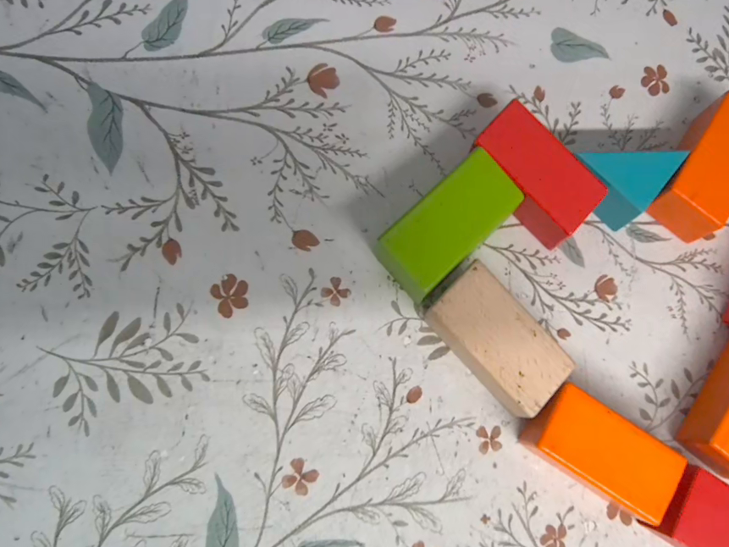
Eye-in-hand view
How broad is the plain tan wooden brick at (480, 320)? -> 3.2 cm
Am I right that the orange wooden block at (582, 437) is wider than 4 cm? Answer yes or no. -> no
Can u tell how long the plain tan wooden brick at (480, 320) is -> 6.1 cm
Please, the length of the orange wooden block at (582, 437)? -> 6.2 cm
